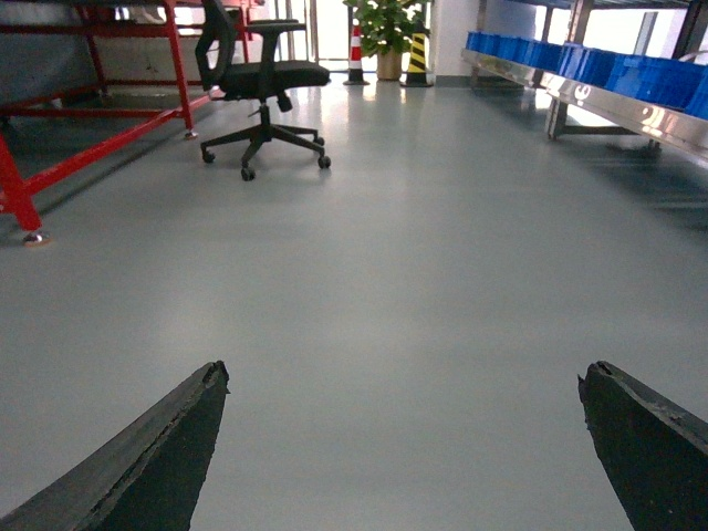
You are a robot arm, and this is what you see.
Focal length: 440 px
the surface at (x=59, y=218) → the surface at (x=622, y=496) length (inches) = 76
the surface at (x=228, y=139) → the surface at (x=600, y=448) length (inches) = 90
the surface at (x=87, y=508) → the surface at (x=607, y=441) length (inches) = 4
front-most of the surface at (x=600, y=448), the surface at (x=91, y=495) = surface at (x=91, y=495)
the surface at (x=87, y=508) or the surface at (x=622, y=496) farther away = surface at (x=622, y=496)
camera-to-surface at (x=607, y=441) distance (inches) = 4
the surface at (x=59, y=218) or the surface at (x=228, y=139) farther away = surface at (x=228, y=139)
